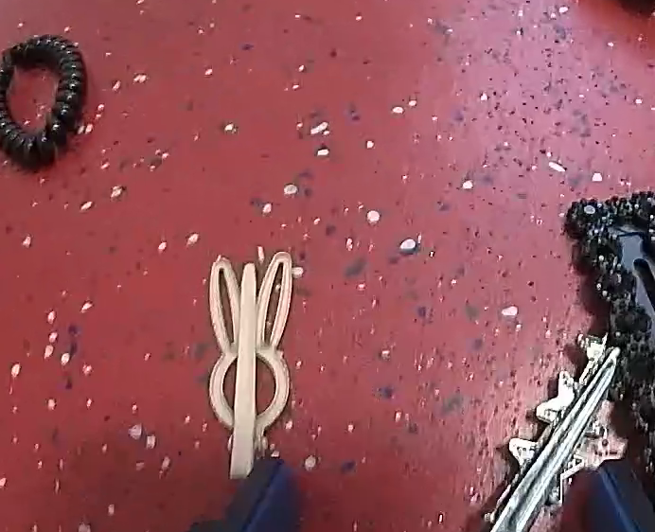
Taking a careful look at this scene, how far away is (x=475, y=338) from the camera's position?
0.130m

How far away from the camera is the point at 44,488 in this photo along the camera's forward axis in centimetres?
13.3

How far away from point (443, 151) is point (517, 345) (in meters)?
0.055

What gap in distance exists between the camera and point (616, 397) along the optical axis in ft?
0.384

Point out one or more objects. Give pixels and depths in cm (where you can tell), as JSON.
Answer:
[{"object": "silver spiked clip", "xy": [545, 472], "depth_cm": 11.1}, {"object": "black coil tie", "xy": [34, 113]}, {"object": "red speckled table", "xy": [342, 127], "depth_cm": 15.9}, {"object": "beige rabbit-ear clip", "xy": [249, 359], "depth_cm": 13.4}]

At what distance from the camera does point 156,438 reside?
0.437ft

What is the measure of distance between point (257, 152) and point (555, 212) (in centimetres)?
8.1

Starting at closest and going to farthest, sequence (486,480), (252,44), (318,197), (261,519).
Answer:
(261,519)
(486,480)
(318,197)
(252,44)

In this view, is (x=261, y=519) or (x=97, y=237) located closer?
(x=261, y=519)

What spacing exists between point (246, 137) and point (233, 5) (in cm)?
6.1

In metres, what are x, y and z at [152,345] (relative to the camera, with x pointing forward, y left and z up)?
(0.143, 0.045, -0.019)

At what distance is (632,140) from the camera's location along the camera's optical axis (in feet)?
0.471

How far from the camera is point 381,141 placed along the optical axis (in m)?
0.155

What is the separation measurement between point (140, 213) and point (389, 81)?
79 mm

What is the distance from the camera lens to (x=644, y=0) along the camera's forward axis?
0.542 feet

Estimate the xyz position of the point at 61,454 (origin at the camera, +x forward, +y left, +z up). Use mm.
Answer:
(136, 71, -46)

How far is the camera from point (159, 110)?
17.4 cm

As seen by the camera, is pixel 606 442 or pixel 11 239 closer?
pixel 606 442
